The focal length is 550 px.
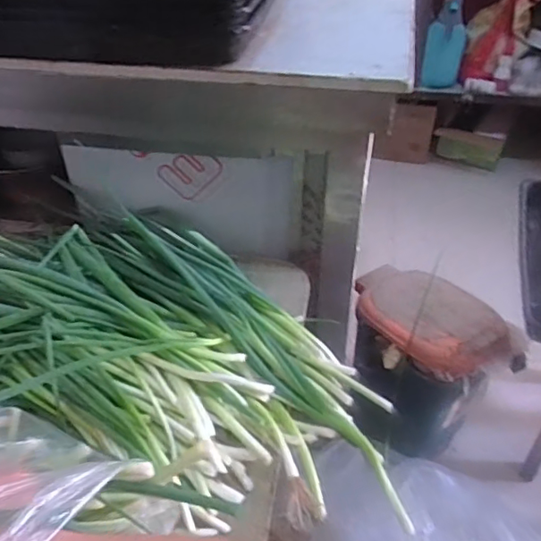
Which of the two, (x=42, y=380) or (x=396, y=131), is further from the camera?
(x=396, y=131)

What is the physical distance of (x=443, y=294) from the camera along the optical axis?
0.873 m

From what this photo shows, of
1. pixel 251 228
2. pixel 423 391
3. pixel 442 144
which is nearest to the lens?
pixel 251 228

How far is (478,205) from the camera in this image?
1.475m

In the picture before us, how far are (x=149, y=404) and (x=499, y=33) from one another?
131.4cm

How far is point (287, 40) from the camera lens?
650mm

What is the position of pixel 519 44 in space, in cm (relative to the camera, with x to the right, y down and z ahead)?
(61.9, -56.2, 138.6)

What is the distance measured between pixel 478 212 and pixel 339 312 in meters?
0.832

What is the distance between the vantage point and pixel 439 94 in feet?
4.810

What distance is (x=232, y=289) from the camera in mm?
710

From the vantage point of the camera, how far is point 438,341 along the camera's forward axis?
2.690 ft

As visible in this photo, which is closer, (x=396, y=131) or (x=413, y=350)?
(x=413, y=350)

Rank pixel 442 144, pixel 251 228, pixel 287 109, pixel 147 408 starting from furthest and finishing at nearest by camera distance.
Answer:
pixel 442 144 → pixel 251 228 → pixel 287 109 → pixel 147 408

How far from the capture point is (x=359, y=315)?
3.071 feet

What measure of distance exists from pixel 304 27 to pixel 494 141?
3.046 ft

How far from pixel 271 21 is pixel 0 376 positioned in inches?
21.19

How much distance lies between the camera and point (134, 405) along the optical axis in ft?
1.793

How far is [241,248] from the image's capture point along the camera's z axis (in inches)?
31.72

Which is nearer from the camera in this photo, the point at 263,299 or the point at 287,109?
the point at 287,109

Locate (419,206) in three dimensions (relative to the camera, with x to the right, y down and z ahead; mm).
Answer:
(410, -177, 1523)

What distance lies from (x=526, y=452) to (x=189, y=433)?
2.289 feet

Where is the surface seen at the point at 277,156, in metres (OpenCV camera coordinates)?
(0.009, -0.145, 0.695)

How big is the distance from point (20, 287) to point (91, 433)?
0.178 meters
